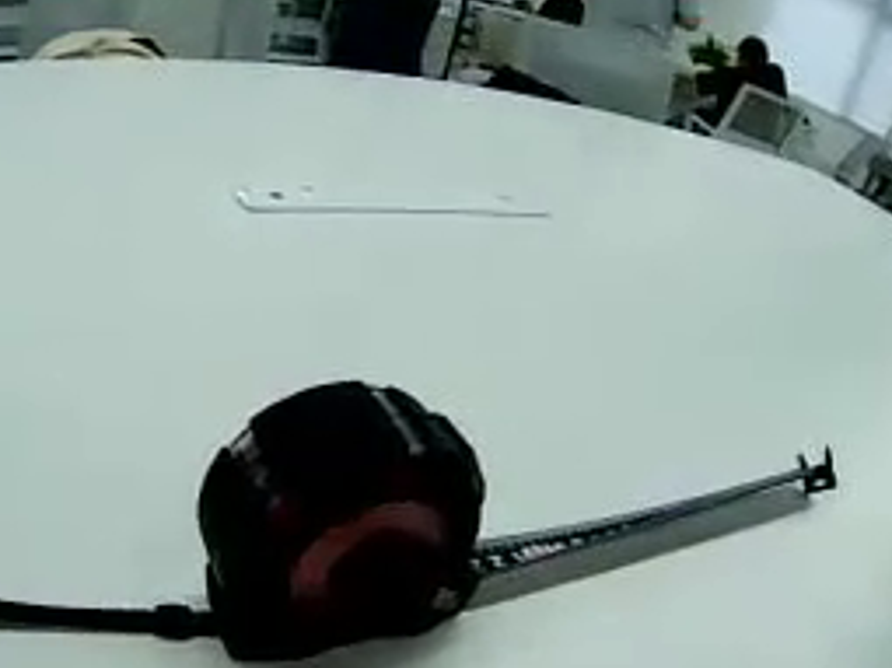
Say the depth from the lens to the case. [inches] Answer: 7.6 inches
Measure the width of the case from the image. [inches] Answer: 3.3 inches
